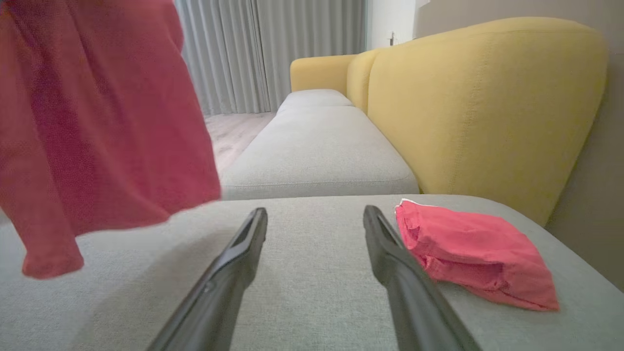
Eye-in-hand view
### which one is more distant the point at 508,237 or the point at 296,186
The point at 296,186.

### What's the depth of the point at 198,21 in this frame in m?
Approx. 3.172 m.

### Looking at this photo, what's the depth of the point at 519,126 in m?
Approx. 0.485 m.

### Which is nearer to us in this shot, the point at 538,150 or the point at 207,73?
The point at 538,150.

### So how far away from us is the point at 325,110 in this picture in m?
Approx. 1.360 m.

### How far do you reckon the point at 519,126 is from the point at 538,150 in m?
Approx. 0.081 m.

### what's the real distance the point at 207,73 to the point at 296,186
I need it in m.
Approx. 3.656 m.

